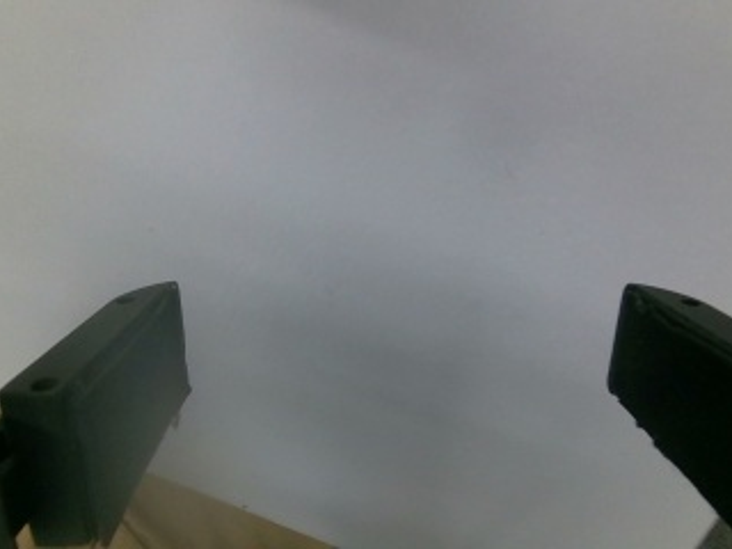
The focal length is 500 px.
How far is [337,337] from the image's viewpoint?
8.22 inches

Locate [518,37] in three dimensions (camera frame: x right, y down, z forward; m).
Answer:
(0.057, -0.089, 0.188)

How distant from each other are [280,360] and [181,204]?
75 millimetres

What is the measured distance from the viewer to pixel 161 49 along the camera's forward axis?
18.2cm

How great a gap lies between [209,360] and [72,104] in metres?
0.113

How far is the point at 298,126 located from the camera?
190mm

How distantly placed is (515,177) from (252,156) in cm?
10.4

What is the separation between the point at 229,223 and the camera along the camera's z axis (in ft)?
0.645

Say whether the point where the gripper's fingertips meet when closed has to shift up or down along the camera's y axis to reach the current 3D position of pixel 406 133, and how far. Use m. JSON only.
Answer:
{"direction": "up", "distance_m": 0.061}

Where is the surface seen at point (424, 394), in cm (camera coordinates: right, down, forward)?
(2.5, 5.2, 21.6)

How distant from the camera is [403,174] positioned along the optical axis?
19.6cm

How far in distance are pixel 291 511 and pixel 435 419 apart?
7.8 centimetres

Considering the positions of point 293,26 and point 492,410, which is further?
point 492,410

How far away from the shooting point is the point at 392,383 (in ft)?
0.703

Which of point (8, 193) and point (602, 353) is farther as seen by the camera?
point (602, 353)

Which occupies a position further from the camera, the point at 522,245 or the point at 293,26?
the point at 522,245

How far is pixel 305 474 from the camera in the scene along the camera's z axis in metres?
0.222

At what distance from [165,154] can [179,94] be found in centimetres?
2.3

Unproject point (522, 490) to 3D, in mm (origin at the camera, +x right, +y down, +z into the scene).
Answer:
(72, 99, 229)

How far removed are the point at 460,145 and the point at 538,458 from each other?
0.469 feet

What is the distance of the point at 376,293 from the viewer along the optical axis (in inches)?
8.10

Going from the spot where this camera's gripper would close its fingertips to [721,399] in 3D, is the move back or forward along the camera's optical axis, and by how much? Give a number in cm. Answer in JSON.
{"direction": "back", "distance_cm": 4.1}

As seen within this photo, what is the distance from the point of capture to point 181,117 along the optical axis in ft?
0.614

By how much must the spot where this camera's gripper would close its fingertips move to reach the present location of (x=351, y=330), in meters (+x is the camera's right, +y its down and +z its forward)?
(-0.012, 0.017, 0.096)

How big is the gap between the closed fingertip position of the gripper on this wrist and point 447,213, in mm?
97
